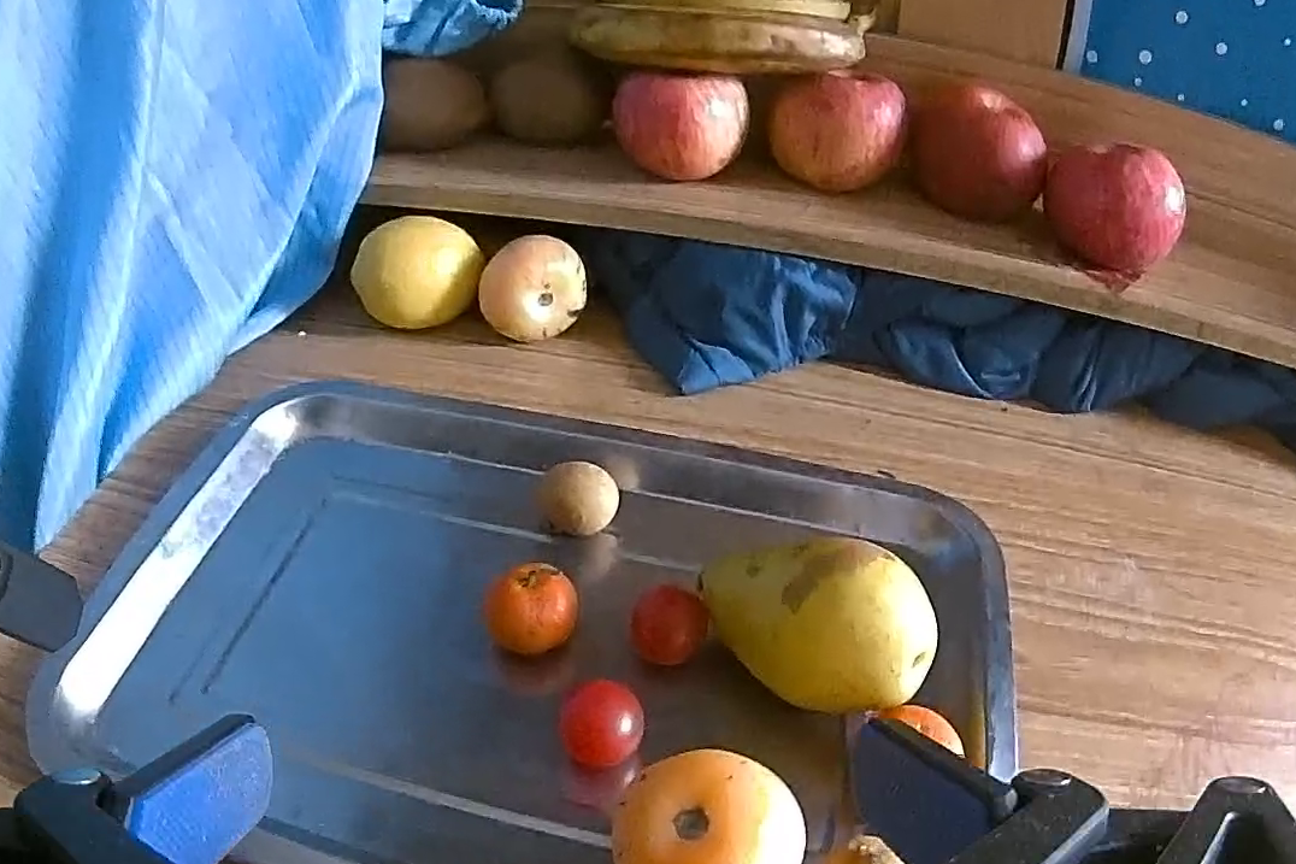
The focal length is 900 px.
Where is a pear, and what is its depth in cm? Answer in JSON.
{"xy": [828, 621], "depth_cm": 23.6}
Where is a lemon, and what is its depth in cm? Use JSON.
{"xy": [419, 266], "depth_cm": 39.7}
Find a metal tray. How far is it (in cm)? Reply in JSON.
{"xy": [312, 571], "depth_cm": 31.1}
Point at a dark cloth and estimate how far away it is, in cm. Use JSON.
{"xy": [714, 316], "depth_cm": 38.5}
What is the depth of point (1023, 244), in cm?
36.2
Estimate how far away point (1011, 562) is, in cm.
30.9
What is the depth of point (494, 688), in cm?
27.5
